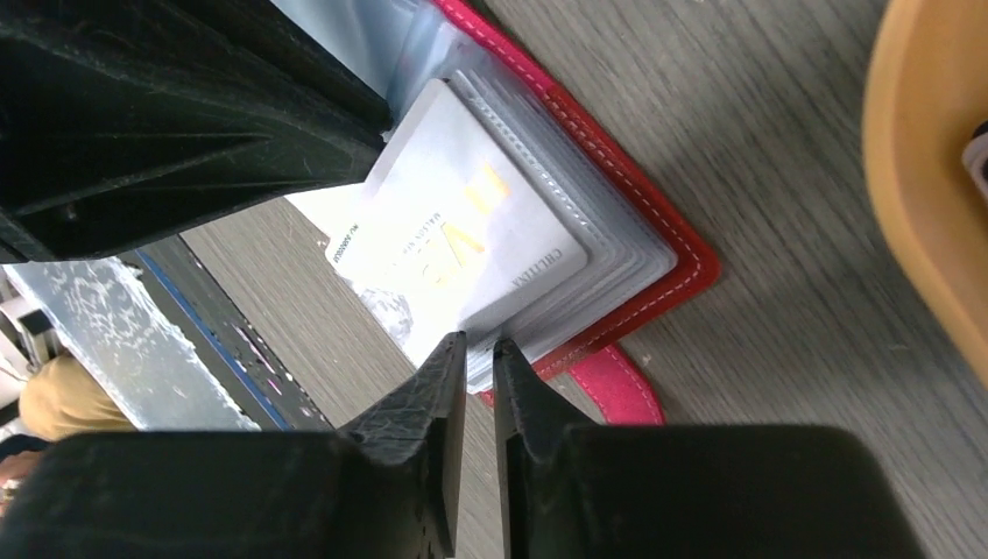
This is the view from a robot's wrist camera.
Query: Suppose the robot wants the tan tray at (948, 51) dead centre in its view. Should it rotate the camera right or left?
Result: right
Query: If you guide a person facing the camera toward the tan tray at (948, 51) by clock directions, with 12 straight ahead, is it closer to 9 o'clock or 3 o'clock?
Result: 9 o'clock
